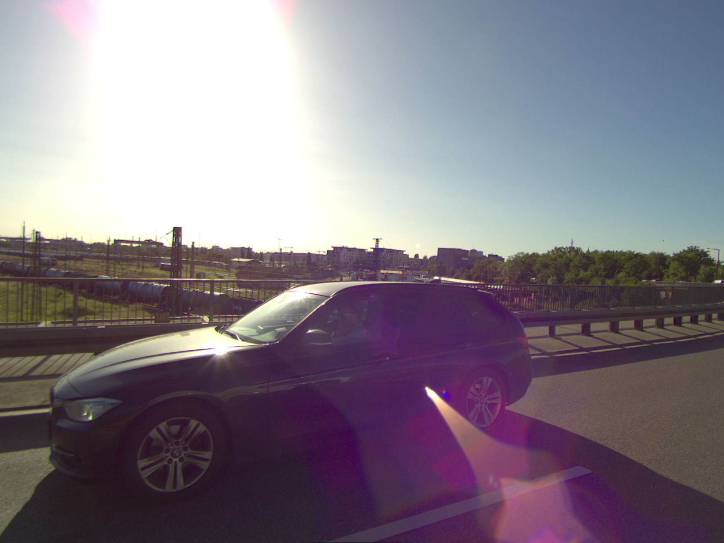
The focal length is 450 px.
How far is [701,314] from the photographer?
52.1 ft

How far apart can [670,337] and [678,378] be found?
5609mm

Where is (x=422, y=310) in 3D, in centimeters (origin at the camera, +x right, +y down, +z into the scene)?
(63, 38, 459)

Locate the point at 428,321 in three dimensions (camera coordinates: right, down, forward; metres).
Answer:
(0.66, 0.49, 4.44)

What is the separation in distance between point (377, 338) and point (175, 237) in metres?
23.9

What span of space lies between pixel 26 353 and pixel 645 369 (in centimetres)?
936

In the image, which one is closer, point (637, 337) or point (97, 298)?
point (637, 337)

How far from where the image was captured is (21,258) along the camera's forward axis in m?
44.6

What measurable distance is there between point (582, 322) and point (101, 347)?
1045 centimetres

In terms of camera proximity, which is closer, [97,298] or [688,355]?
[688,355]

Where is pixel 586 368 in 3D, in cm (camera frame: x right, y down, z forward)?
(361, 150, 715)

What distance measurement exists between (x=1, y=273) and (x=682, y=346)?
13.6 m

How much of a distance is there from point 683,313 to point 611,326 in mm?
7121

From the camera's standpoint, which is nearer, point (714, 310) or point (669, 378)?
point (669, 378)

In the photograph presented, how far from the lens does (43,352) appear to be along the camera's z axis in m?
6.33

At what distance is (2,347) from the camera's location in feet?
16.9

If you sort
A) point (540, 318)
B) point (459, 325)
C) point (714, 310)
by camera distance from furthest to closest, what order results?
point (714, 310) > point (540, 318) > point (459, 325)

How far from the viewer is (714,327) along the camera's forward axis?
45.2ft

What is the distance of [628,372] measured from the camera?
278 inches

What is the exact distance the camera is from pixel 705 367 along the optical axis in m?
7.55

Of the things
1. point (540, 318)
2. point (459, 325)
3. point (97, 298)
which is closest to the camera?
point (459, 325)

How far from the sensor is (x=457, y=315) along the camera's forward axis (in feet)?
14.2

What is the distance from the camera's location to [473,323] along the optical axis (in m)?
4.35
